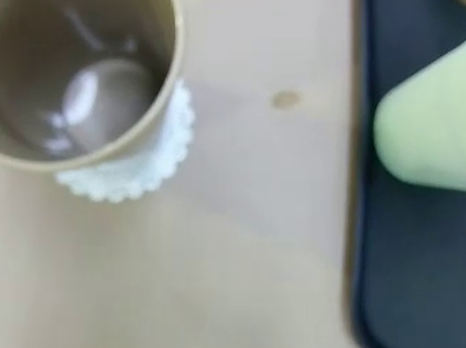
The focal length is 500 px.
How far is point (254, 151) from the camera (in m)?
0.304
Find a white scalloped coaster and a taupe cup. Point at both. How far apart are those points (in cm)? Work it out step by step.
White scalloped coaster: pixel (119, 180), depth ≈ 30.1 cm
Taupe cup: pixel (58, 54), depth ≈ 24.5 cm
Gap in the image plane ≈ 6.7 cm
Depth gap = 30.1 - 24.5 = 5.6 cm
Total distance = √(gap in the image plane² + depth gap²) = √(6.7² + 5.6²) = 8.7 cm
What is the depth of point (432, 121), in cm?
21.7
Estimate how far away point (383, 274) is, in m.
0.315
